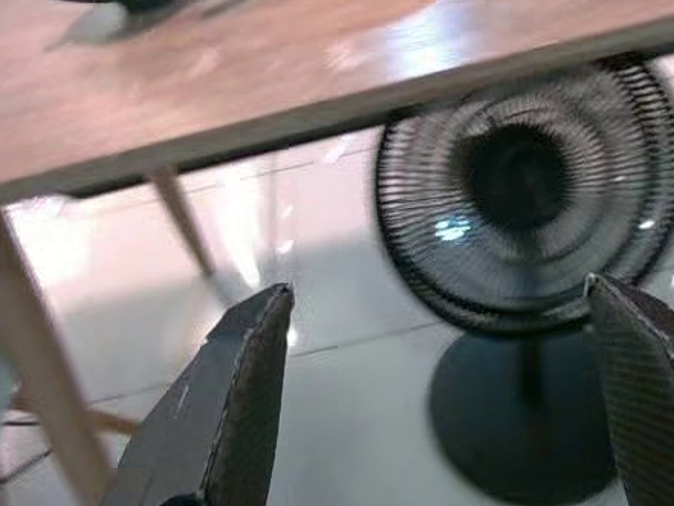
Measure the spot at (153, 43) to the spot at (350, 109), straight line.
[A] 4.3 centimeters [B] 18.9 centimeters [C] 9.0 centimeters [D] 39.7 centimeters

B

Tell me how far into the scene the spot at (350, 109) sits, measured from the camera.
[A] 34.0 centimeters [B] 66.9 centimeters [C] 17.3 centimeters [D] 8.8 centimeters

A

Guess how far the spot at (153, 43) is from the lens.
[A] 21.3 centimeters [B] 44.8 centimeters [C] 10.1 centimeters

B

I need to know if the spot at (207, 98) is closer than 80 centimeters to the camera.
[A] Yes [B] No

A

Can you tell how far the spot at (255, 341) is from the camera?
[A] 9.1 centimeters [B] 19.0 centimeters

A

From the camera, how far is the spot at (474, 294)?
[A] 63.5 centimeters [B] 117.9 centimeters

A

